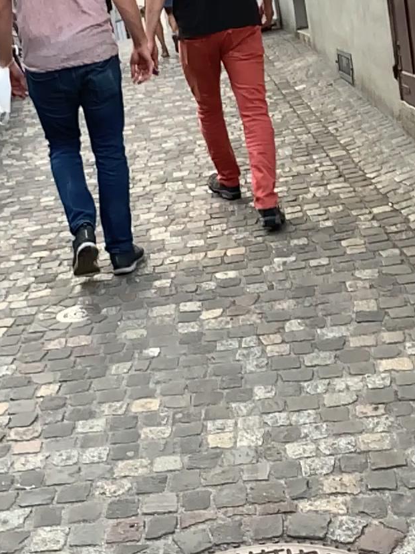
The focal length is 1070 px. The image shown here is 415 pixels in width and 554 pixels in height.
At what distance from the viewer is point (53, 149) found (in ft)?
15.0

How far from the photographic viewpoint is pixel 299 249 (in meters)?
4.61

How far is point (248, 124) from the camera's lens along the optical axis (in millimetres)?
4898

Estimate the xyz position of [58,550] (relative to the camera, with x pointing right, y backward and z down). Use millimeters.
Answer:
(-371, -2678, 680)

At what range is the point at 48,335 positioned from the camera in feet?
13.4

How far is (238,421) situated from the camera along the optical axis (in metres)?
3.20

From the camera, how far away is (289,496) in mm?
2775

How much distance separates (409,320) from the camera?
372 centimetres

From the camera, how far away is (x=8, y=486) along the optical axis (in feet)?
9.92

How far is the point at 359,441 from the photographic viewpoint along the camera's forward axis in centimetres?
298
